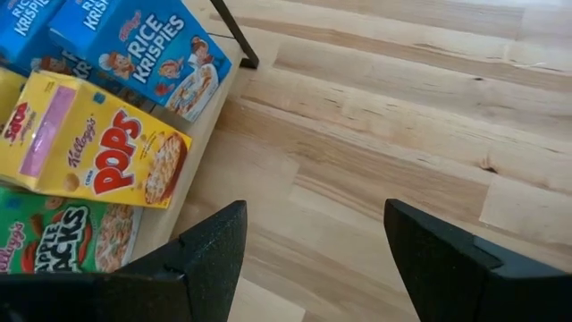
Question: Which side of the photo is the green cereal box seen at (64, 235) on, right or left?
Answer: left

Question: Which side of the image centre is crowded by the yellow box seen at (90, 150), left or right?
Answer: left

